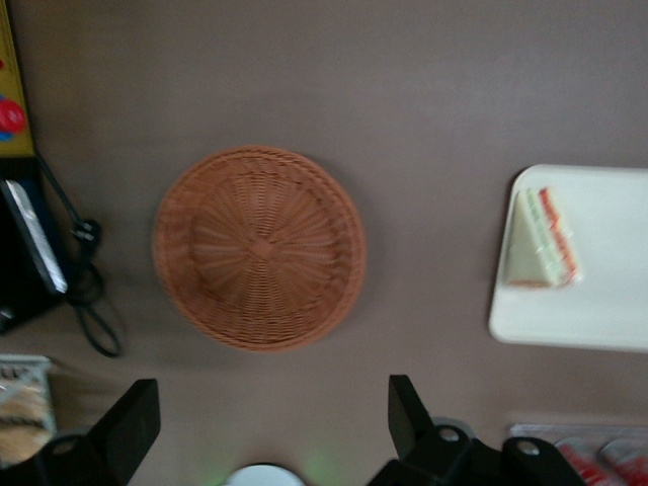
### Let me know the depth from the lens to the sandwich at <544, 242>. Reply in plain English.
Looks like 53.6 cm.

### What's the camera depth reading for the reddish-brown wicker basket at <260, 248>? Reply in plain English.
The reddish-brown wicker basket at <260, 248> sits about 58.2 cm away.

